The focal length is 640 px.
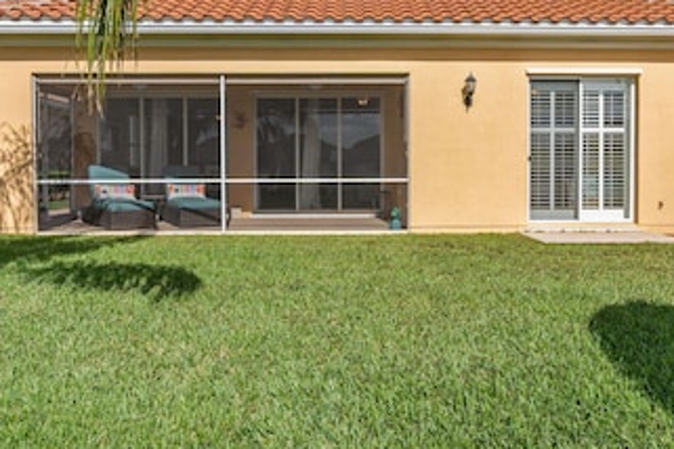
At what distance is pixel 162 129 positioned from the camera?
15333mm

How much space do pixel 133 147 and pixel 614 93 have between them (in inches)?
419

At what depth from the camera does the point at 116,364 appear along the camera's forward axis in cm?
428

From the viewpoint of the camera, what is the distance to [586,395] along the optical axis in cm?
355

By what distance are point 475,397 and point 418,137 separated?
8.13m

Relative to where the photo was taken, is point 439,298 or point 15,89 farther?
point 15,89

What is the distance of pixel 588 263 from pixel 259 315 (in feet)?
14.5

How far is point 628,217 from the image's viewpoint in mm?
11478

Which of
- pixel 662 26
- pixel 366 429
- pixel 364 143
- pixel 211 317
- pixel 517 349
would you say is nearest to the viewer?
pixel 366 429

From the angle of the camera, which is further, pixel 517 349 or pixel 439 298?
pixel 439 298

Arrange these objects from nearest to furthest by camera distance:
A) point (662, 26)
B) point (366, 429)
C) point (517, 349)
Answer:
point (366, 429)
point (517, 349)
point (662, 26)

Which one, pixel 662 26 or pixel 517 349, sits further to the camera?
pixel 662 26

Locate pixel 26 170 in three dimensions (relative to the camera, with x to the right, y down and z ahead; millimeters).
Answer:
(-5411, -958, 11457)

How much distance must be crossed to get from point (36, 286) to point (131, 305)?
1.47 metres

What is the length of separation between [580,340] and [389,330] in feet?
4.57

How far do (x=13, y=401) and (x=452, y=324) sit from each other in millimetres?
3070

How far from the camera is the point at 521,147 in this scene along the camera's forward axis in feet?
36.8

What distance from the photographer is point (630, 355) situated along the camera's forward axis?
13.8 feet

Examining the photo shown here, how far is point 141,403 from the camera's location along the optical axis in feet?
11.8

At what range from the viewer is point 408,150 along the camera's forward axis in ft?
37.3

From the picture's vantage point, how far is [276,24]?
35.3 ft

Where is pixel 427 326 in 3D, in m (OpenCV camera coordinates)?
(0.72, 0.79, 5.07)

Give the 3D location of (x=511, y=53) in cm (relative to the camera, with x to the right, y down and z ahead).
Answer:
(308, -303, 1110)
